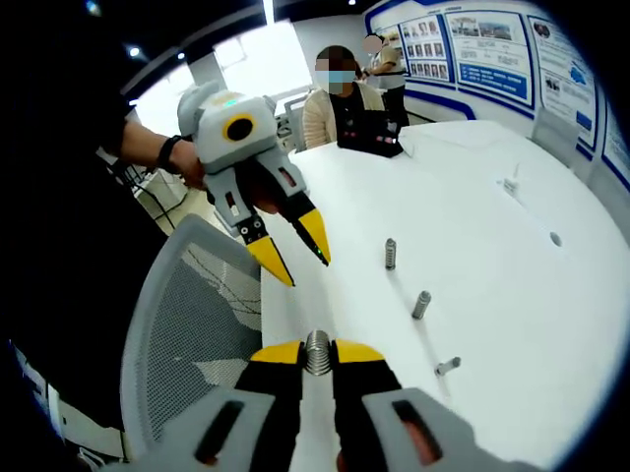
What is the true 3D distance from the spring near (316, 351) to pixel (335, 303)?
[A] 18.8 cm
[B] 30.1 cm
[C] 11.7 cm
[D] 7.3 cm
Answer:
[A]
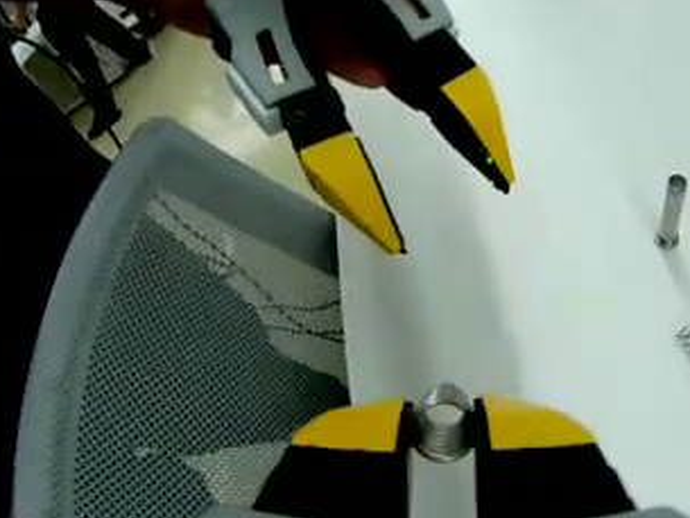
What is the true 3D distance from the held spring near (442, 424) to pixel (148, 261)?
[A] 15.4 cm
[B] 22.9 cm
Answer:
[B]
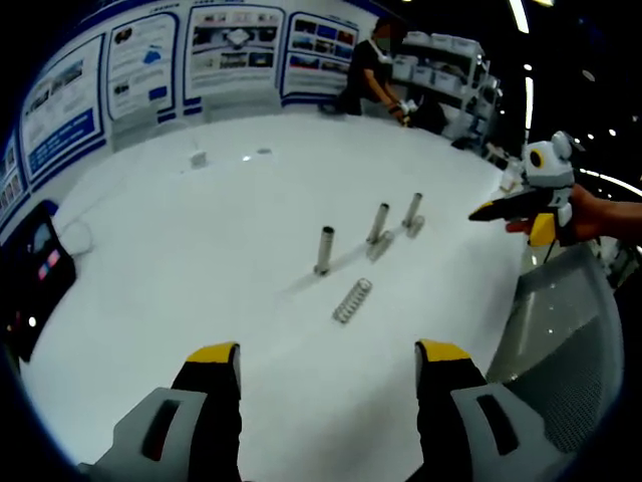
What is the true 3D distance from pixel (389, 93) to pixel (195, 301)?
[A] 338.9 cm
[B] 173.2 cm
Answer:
[B]
